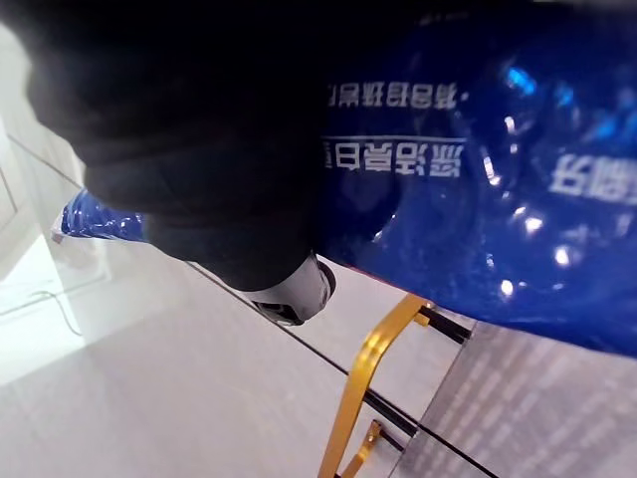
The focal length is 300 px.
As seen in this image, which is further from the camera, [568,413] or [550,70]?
[568,413]

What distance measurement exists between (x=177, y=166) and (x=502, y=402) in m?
0.32

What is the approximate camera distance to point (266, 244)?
0.07 m

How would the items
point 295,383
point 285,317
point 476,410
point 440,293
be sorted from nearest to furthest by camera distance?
point 440,293
point 285,317
point 476,410
point 295,383

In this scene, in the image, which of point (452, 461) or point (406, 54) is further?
point (452, 461)

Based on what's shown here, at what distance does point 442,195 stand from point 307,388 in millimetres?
445

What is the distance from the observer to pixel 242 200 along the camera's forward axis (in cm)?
6.2

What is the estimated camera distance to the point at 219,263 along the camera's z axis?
73 mm

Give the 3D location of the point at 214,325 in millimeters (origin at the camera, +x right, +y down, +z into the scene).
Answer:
(-181, 141, 567)

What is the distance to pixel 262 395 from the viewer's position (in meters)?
0.53

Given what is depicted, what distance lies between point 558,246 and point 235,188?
2.36 inches

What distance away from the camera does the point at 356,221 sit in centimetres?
7.3

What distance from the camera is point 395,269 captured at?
71mm

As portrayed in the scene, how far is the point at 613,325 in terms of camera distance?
4.9 cm

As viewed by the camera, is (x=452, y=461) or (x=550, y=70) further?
(x=452, y=461)

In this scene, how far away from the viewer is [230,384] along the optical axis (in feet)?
1.93

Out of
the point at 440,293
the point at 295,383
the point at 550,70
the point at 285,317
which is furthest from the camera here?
the point at 295,383

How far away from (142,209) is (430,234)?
6.1 cm

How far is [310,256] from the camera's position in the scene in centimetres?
8.5

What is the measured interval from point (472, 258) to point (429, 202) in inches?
0.56

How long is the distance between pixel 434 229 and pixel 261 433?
61.8 centimetres

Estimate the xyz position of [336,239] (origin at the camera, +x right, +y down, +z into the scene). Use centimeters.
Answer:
(0.7, -0.3, 7.8)

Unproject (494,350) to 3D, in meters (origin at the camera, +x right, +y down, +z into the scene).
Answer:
(0.157, 0.085, 0.258)
